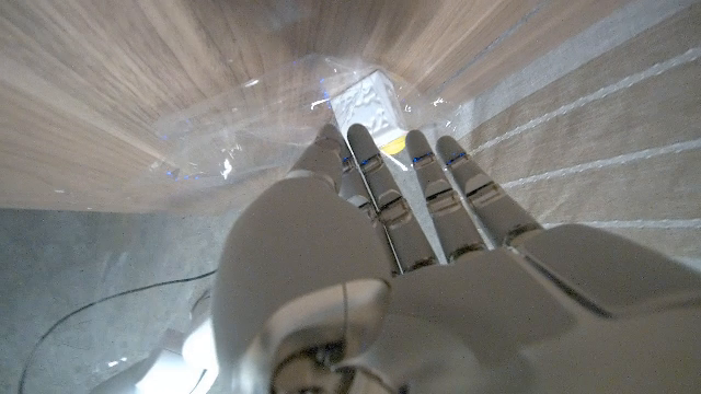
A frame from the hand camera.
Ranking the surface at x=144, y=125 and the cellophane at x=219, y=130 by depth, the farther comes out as the cellophane at x=219, y=130.
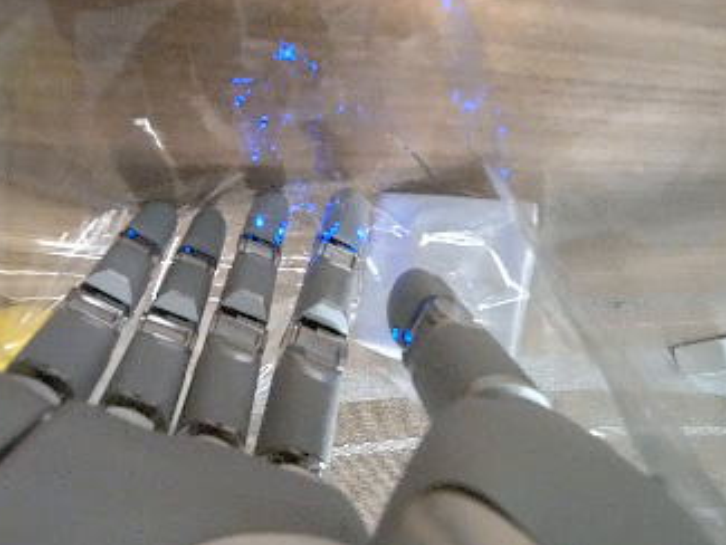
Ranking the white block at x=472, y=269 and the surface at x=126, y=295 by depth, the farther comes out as the white block at x=472, y=269.
